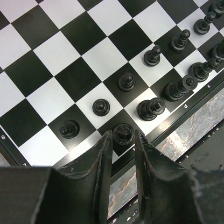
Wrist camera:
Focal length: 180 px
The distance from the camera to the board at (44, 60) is 173 mm.
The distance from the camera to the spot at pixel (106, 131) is 155 mm.
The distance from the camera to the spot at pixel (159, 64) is 173 mm.
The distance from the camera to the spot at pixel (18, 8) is 177 mm.
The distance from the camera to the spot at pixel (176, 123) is 169 mm.
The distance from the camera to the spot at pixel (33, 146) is 166 mm.
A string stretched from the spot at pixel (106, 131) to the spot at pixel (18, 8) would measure 143 mm.
